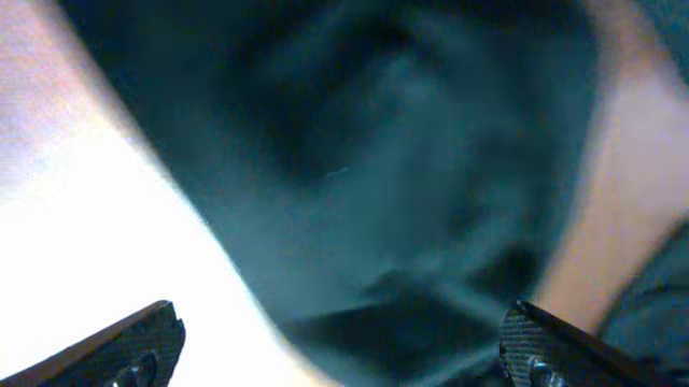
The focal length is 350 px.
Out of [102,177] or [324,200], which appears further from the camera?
[324,200]

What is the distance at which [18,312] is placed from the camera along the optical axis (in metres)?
0.152

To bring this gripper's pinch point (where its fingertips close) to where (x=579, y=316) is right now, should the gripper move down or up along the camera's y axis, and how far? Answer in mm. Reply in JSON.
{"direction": "down", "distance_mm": 67}

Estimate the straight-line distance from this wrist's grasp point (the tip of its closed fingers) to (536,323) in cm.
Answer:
4.8

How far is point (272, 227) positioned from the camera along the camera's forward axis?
168 millimetres

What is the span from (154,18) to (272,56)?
1.64 inches

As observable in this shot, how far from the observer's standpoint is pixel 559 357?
2.83 inches

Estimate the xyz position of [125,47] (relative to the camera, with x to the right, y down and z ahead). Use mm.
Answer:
(-76, -51, 122)

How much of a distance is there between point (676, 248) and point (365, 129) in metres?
0.278

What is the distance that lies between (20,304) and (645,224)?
0.376 meters

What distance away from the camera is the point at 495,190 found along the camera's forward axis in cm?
19.5

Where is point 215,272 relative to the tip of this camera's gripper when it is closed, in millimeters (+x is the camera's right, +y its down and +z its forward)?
(-61, 5, 76)

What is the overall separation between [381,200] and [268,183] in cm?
5.8

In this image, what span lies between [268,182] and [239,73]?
0.048 m

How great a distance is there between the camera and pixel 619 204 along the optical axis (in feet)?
0.770

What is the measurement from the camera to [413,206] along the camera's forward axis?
0.184 m

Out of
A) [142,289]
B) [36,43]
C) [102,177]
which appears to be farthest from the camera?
[142,289]

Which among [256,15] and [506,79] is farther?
[506,79]

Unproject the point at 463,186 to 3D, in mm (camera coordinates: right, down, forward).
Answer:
(66, -3, 189)

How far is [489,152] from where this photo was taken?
18.4 cm

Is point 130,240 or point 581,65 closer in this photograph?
point 130,240

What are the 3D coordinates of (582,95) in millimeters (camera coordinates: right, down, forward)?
(130, -52, 186)

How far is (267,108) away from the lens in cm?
14.4

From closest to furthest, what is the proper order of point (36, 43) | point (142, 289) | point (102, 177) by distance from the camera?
point (36, 43), point (102, 177), point (142, 289)

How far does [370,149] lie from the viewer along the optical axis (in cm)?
16.6

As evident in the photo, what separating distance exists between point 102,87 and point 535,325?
155 mm

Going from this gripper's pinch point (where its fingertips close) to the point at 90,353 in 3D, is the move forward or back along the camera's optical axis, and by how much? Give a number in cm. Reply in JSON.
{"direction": "back", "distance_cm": 3.1}
